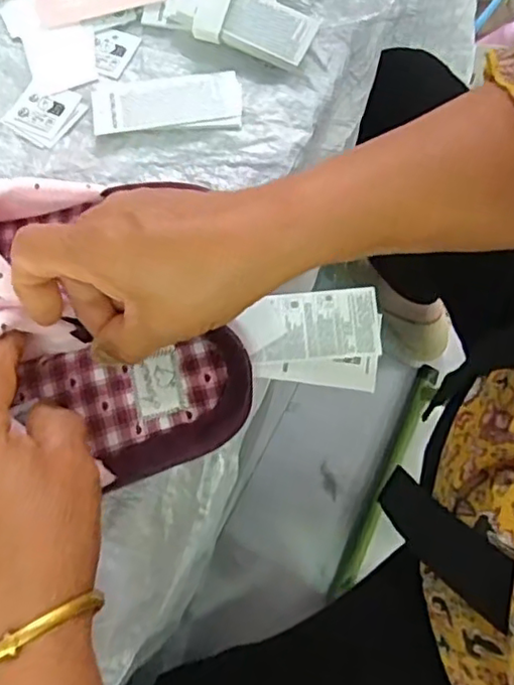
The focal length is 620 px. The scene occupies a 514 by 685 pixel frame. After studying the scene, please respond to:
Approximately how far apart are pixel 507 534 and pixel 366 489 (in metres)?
0.607

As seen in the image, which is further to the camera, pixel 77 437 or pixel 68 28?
pixel 68 28

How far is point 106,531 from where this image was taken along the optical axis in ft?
1.110

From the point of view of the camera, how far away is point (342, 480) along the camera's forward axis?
0.876 metres

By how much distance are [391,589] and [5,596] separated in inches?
14.08

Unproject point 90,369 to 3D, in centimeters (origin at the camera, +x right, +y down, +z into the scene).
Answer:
(-8.9, 1.1, 33.6)

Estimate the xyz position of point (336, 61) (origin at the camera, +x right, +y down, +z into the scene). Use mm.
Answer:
(57, -203, 421)

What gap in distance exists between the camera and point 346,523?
2.849 feet

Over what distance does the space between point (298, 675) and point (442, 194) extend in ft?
1.270

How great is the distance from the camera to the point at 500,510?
0.296 metres

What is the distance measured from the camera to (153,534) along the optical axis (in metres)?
0.351

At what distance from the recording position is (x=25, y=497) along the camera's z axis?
25.4cm

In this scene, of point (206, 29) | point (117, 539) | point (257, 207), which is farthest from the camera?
point (206, 29)

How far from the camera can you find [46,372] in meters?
0.338

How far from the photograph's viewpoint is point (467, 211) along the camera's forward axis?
0.281 meters

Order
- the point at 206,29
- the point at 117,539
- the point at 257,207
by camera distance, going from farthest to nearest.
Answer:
the point at 206,29
the point at 117,539
the point at 257,207

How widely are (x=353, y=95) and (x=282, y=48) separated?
8.5 centimetres

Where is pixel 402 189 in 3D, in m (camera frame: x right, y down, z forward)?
(0.066, -0.070, 0.274)

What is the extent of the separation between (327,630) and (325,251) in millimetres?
354

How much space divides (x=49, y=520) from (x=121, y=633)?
0.119 metres

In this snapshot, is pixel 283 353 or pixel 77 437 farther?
pixel 283 353

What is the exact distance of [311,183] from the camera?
27.5cm

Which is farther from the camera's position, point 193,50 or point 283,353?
point 193,50
